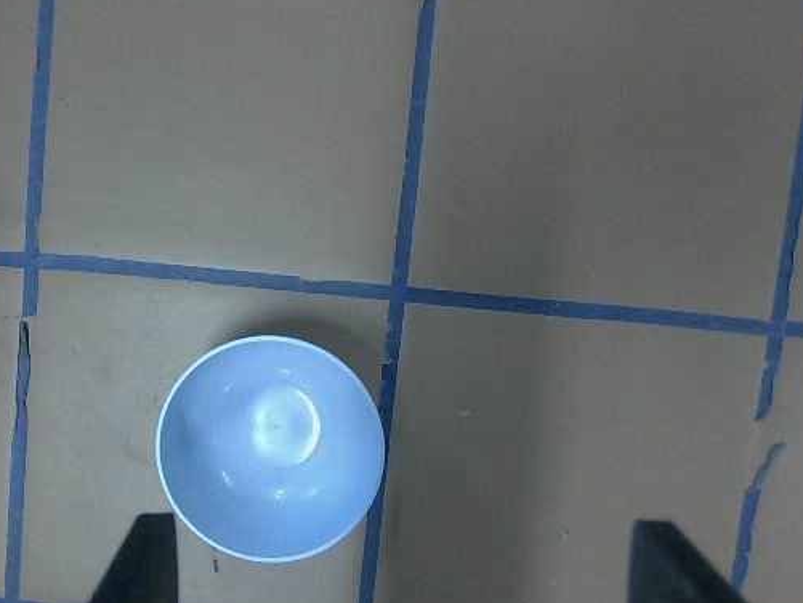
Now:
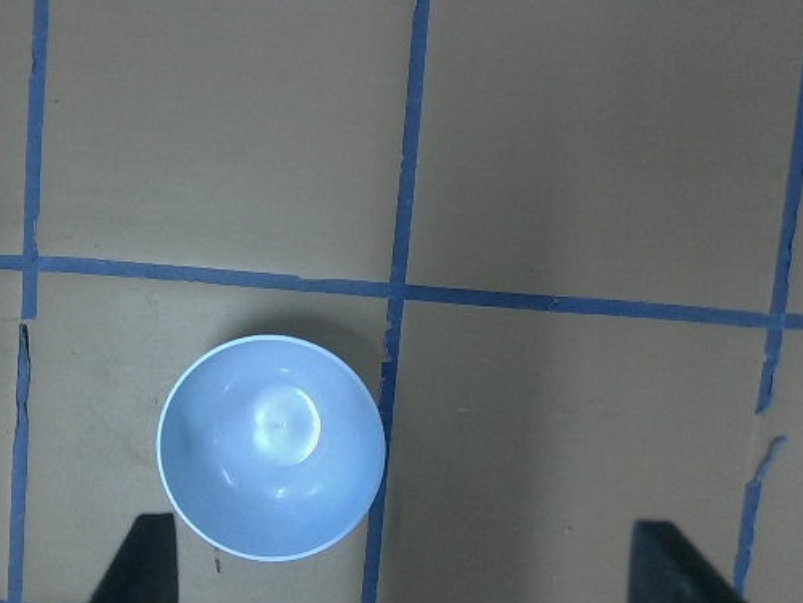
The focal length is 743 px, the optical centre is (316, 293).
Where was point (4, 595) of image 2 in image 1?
[0, 593]
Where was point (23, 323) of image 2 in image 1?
[23, 320]
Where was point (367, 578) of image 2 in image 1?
[365, 580]
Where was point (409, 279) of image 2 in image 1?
[411, 282]
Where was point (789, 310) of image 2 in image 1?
[790, 318]
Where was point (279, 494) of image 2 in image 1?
[278, 495]
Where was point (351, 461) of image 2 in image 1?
[351, 462]
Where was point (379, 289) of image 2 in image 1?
[380, 291]
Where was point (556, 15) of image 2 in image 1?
[562, 19]
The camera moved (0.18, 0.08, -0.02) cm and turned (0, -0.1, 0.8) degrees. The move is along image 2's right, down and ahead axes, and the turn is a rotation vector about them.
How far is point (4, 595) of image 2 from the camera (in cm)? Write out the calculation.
Same point in image 1: (0, 593)
Lens distortion: small
With the camera's turn undone = (0, 593) rotated by (0, 0.1, -0.8) degrees = (6, 597)
Disparity in x = 6 - 4 = 2 px, too small to triangulate
Depth ≈ 51.2 cm
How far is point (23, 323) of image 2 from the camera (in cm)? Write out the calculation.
Same point in image 1: (23, 320)
Lens distortion: small
With the camera's turn undone = (23, 320) rotated by (0, 0.1, -0.8) degrees = (25, 324)
Disparity in x = 25 - 23 = 2 px, too small to triangulate
Depth ≈ 49.3 cm
